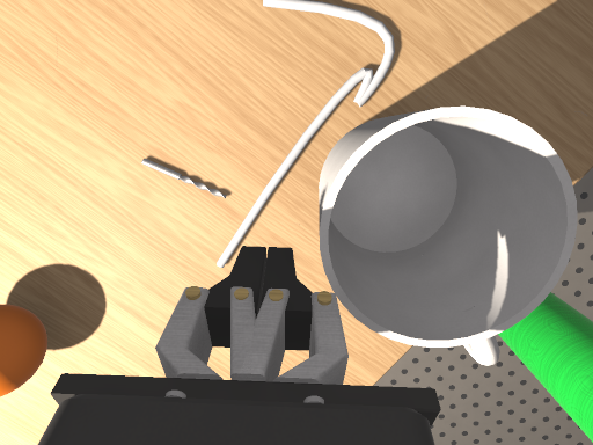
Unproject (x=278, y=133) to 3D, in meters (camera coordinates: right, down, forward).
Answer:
(-0.010, -0.051, 0.206)

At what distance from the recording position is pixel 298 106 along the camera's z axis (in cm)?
20.2

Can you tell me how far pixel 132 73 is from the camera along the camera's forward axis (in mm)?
203

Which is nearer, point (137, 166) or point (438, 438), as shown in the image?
point (137, 166)

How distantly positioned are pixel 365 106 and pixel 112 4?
14.9cm

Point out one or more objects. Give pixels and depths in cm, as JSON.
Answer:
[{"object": "mug", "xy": [445, 226], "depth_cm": 20.6}]

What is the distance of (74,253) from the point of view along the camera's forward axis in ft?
0.77

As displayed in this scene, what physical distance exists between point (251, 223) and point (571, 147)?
7.33 inches

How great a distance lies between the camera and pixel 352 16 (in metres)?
0.18

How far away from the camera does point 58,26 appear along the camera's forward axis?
0.20 metres

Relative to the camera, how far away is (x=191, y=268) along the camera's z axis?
23.1 cm

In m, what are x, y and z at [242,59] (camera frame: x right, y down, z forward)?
(-0.030, -0.090, 0.197)

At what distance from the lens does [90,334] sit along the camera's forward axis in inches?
9.77

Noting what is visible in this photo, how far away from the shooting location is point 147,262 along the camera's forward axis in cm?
23.2

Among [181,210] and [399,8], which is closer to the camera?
[399,8]

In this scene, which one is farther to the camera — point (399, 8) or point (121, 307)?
point (121, 307)

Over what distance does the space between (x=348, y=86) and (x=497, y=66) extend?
80 mm

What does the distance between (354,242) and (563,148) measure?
0.13 m
